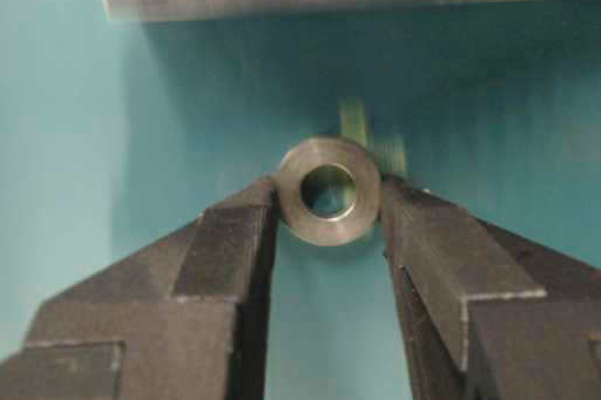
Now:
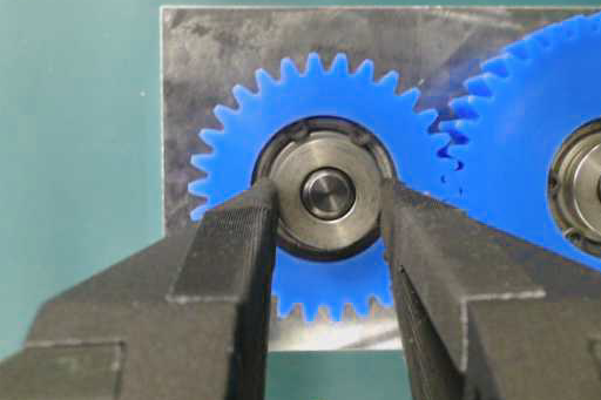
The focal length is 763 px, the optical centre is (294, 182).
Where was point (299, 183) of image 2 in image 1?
moved
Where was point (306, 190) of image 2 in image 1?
moved
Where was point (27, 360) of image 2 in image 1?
on the gripper
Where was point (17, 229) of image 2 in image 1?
out of view
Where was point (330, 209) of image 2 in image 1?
moved
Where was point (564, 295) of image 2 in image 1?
on the gripper
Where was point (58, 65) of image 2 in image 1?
out of view
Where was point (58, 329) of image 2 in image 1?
on the gripper
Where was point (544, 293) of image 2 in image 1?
on the gripper
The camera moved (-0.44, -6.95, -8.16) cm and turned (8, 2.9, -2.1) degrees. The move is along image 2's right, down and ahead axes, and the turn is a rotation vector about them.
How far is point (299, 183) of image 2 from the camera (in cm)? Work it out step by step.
In image 1: it moved, so can't triangulate
Depth ≈ 17.1 cm
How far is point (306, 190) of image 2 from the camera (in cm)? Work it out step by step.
In image 1: it moved, so can't triangulate
Depth ≈ 16.9 cm
